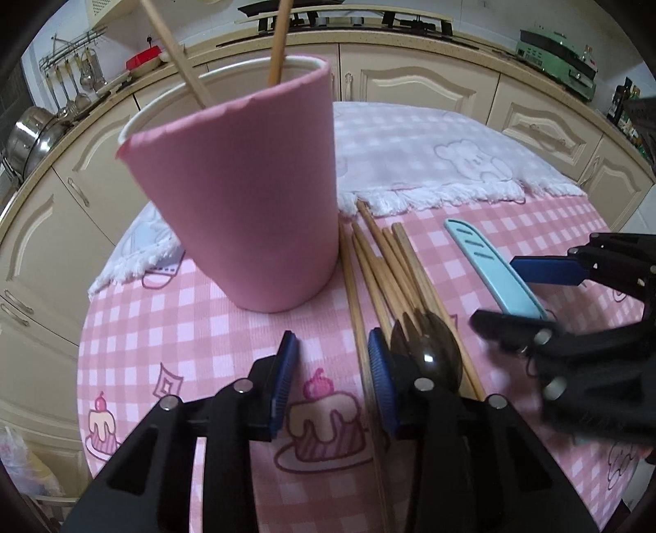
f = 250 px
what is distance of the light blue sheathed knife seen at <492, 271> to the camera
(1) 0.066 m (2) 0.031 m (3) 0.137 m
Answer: (3) 0.137 m
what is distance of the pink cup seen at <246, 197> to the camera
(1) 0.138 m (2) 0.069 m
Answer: (2) 0.069 m
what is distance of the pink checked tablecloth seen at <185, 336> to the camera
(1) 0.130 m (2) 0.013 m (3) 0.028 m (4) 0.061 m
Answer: (1) 0.130 m
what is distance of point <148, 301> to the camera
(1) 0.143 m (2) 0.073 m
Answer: (1) 0.143 m
